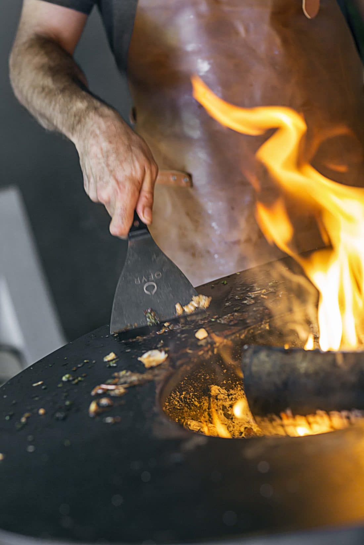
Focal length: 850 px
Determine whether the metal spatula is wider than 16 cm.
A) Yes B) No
B) No
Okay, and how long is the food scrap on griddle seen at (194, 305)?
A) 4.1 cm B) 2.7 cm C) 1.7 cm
A) 4.1 cm
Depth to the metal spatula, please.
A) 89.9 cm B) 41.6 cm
A) 89.9 cm
